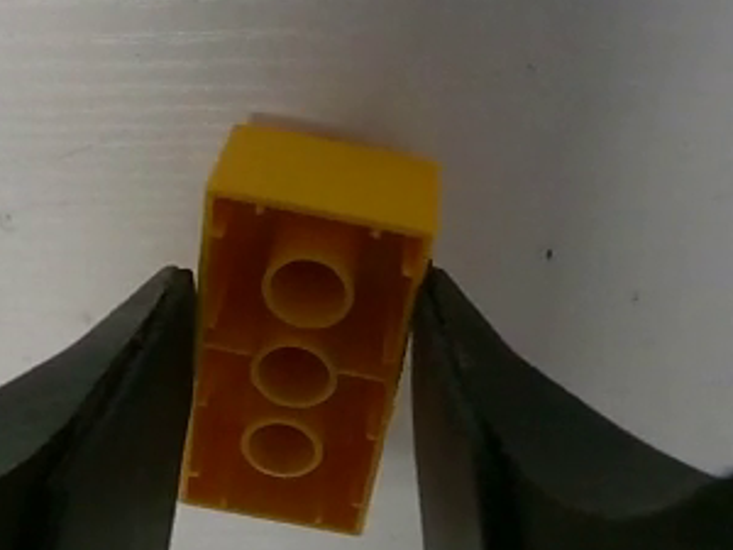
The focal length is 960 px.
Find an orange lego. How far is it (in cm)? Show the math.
Position in the image: (321, 226)
Edges: (200, 308), (403, 350)
Apparent span = sqrt((403 - 200)**2 + (350 - 308)**2) = 207 px
Real span ~ 3.0 cm
Depth = focal length * real span / apparent span = 960 * 3.0 / 207 = 13.9 cm
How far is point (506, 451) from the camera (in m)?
0.080
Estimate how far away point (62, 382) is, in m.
0.097
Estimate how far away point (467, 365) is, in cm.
10.3
